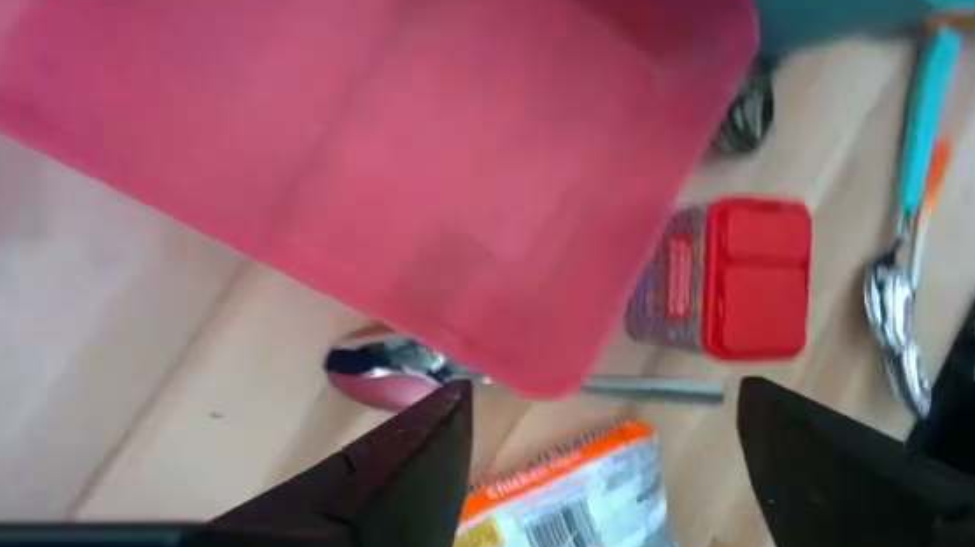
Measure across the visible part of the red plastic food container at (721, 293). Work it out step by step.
True span ≈ 6.0 cm
Edge pixels: (714, 357), (723, 201)
Apparent span = √((723 − 714)² + (357 − 201)²) = 156 px
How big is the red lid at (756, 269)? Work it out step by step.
True span ≈ 6.2 cm
Edge pixels: (753, 358), (760, 200)
Apparent span = √((760 − 753)² + (358 − 200)²) = 158 px
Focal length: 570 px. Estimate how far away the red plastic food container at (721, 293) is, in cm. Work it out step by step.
Distance from the camera = focal length × true span / apparent span = 570 × 6.0 / 156 = 21.9 cm
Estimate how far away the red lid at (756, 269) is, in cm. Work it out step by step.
Distance from the camera = focal length × true span / apparent span = 570 × 6.2 / 158 = 22.4 cm
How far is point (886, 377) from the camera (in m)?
0.349
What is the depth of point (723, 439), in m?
0.315
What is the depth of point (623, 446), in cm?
26.7
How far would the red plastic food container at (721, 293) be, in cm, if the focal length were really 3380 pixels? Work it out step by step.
Distance from the camera = focal length × true span / apparent span = 3380 × 6.0 / 156 = 130.0 cm
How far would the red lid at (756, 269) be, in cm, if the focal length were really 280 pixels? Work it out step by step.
Distance from the camera = focal length × true span / apparent span = 280 × 6.2 / 158 = 11.0 cm
